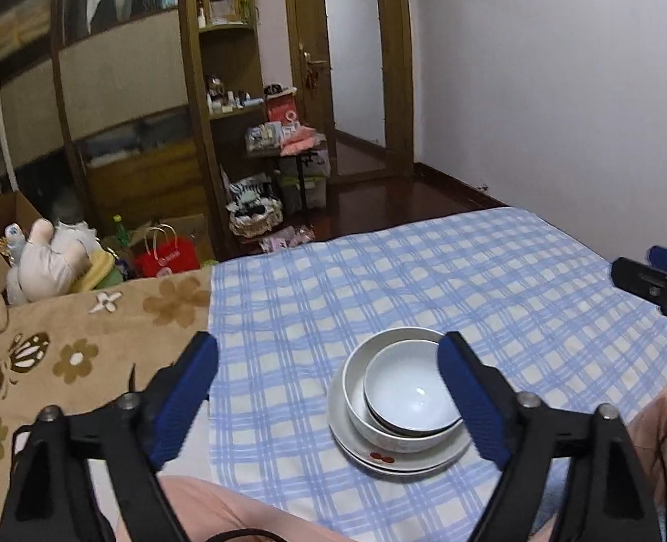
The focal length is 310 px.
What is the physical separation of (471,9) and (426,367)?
200.5cm

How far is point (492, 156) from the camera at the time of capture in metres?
1.609

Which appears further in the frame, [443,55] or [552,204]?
[443,55]

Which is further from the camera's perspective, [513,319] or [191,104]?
[191,104]

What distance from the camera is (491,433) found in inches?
2.70

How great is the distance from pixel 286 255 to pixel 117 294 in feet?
1.328

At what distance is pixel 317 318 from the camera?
1.681ft

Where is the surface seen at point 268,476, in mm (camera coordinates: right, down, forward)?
(-72, 234, 296)

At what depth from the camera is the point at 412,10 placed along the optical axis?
170.7 centimetres

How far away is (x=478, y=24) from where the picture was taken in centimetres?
125.0

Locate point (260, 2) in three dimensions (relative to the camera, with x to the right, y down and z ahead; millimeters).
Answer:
(-453, -1672, 1389)

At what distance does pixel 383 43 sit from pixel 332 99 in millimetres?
592

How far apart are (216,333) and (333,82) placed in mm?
1997

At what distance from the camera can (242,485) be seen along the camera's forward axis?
283 millimetres

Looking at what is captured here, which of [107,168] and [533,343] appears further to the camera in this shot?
[107,168]

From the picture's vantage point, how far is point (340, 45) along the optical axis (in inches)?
68.74

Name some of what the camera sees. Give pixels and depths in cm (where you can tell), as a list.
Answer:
- red bag (165, 255): 104.3 cm
- small white bowl (410, 395): 30.9 cm
- larger white bowl (359, 375)
- blue checked cloth (384, 275): 58.2 cm
- brown flowered blanket (79, 352): 44.3 cm
- door (354, 72): 188.1 cm

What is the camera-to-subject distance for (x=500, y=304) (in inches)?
18.58
